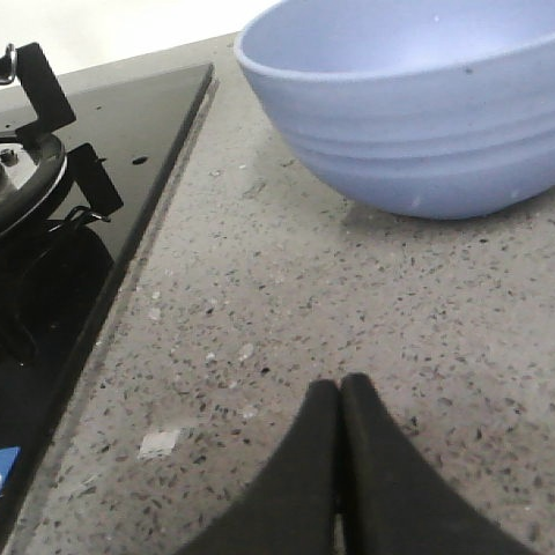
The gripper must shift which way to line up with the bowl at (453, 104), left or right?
Right, as far as I can tell.
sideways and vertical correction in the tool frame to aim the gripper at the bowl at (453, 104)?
Move the gripper 2.9 centimetres right and 5.8 centimetres up.
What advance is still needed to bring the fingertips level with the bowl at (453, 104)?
That'd be 5.3 centimetres.
